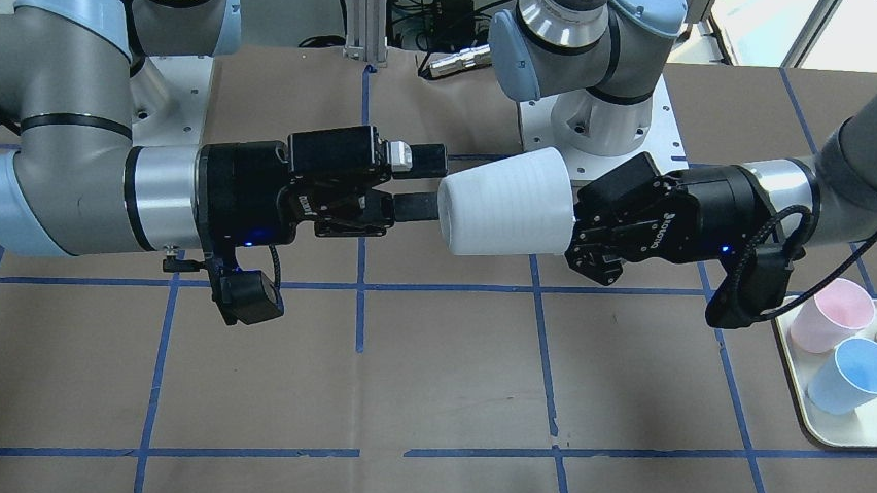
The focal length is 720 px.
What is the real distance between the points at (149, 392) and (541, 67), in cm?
63.8
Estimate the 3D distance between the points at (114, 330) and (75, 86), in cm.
47.4
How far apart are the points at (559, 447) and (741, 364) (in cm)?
28.1
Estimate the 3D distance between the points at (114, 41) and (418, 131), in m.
0.65
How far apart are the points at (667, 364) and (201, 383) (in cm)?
59.9
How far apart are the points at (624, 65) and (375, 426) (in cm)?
57.9
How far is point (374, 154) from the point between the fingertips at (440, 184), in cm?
8.4
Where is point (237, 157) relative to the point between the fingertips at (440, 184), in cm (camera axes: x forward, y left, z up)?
-3.4, 14.2, 1.1
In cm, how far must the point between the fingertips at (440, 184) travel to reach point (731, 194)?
22.3
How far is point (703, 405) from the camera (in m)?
0.90
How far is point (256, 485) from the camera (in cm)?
82.9
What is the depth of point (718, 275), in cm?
100.3
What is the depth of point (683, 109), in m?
1.17
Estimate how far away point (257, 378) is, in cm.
89.9
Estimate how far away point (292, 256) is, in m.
0.99
